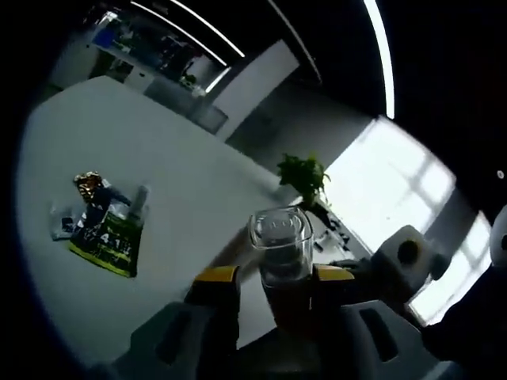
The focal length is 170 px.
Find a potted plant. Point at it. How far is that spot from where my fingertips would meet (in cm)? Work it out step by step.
Where the fingertips would meet: pixel (267, 259), depth ≈ 12.4 cm
Potted plant: pixel (305, 174), depth ≈ 99.8 cm
Ahead = object depth - fingertip depth = 99.8 - 12.4 = 87.4 cm
Right of the fingertips ≈ 21.4 cm
Down from the fingertips ≈ -17.2 cm
Distance = √(ahead² + right² + down²) = √(87.4² + 21.4² + (-17.2)²) = 91.6 cm
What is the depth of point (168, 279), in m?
0.193
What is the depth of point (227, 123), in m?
2.618
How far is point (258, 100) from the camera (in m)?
2.544
